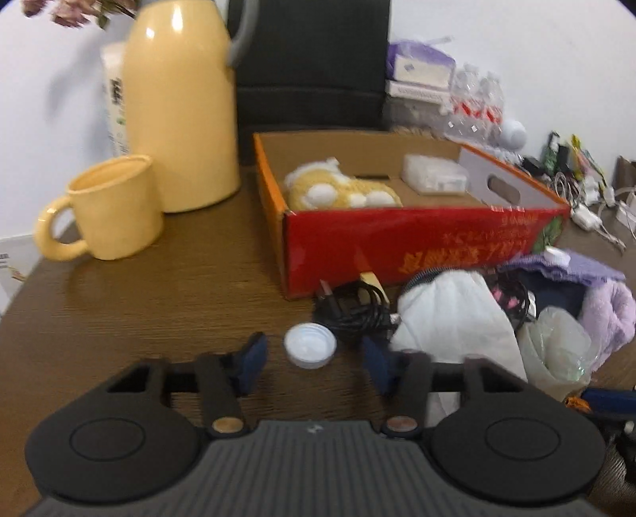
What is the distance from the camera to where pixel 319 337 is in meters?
0.172

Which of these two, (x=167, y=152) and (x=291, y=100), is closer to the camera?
(x=167, y=152)

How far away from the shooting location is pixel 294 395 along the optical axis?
15.6 cm

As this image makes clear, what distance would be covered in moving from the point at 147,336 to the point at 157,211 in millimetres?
144

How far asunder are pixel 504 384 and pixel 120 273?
11.14 inches

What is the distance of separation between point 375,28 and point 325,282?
400 millimetres

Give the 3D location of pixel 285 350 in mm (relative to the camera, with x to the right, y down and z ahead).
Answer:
(-20, 52, 180)

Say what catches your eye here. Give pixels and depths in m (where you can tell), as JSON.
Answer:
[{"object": "clear case", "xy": [433, 173]}, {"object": "yellow plush toy", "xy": [342, 191], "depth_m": 0.250}, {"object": "black cable", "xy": [353, 306]}, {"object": "white bottle cap", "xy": [310, 345], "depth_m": 0.168}, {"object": "tall yellow flask", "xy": [179, 107], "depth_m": 0.244}, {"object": "yellow mug", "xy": [111, 210], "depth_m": 0.214}]

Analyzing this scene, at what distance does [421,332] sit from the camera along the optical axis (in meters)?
0.154

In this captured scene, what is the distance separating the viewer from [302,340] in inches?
6.71

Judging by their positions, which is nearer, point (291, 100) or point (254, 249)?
point (254, 249)

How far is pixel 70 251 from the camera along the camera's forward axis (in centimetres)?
21.6

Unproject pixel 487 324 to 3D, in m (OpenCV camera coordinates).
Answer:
(0.098, 0.033, 0.148)

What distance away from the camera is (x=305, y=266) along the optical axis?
0.194m

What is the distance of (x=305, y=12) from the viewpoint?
0.318m

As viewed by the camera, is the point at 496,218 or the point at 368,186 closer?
the point at 496,218

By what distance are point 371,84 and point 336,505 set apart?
0.485 meters

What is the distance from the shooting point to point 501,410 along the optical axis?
57 mm
